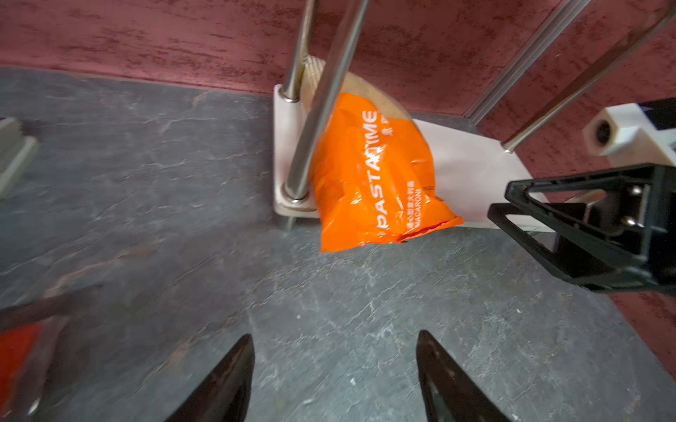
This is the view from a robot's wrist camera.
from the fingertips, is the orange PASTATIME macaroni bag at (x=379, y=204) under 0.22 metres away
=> Yep
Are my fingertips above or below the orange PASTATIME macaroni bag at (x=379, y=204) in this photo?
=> Below
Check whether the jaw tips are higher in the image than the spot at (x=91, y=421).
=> Yep
